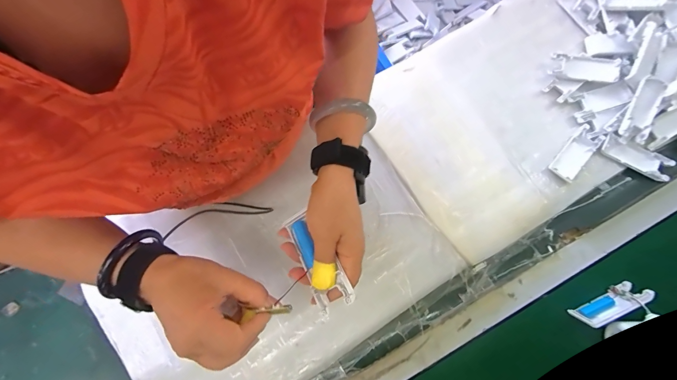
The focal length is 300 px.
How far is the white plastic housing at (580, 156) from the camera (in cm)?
50.1
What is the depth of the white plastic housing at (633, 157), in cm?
49.4
